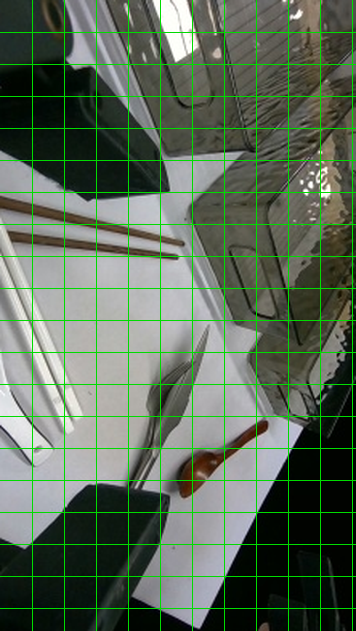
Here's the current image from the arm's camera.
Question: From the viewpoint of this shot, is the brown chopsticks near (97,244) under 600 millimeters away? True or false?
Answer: True.

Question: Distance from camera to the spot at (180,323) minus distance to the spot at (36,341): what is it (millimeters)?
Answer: 96 millimeters.

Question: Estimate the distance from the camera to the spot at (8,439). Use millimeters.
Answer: 224 millimeters.

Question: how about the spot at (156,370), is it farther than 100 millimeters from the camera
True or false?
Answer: True.

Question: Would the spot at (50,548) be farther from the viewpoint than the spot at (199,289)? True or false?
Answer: False.

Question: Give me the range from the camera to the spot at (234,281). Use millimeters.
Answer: 321 millimeters.

